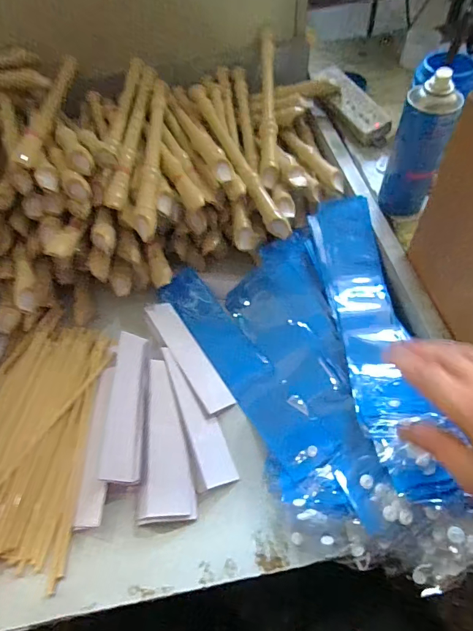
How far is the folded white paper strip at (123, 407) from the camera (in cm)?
50.9
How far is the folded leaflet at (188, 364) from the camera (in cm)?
56.5
